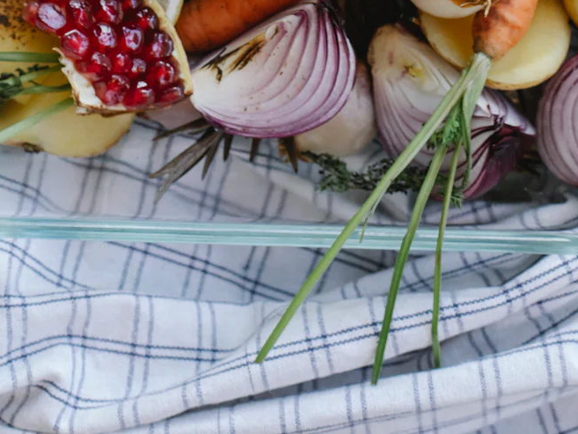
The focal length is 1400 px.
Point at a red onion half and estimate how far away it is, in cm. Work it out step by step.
Position in the image: (422, 93)
Endpoints: (369, 54), (513, 165)
Span in pixels = √((513 − 369)² + (165 − 54)²) = 182 px
Physical span ≈ 7.3 cm
Depth = focal length × physical span ÷ span in pixels = 1400 × 7.3 ÷ 182 = 56.2 cm
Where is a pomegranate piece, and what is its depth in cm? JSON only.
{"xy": [108, 36], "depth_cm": 53.0}
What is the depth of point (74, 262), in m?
0.603
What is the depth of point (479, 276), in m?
0.602
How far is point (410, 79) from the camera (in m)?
0.558
